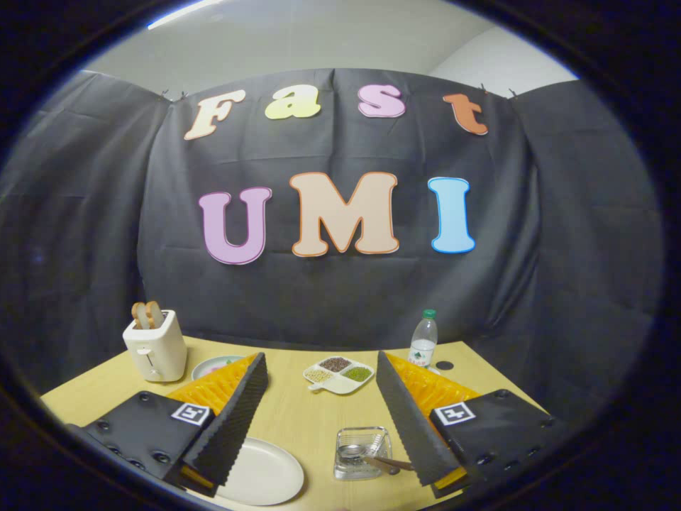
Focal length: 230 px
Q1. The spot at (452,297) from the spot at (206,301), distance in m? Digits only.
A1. 0.953

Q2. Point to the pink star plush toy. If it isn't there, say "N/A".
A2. N/A

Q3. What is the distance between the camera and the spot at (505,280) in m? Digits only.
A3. 0.732

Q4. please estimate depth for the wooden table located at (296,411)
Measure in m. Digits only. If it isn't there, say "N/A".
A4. 0.401

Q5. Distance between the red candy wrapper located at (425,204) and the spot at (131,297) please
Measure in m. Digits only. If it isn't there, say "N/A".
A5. N/A

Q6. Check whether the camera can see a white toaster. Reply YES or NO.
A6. YES

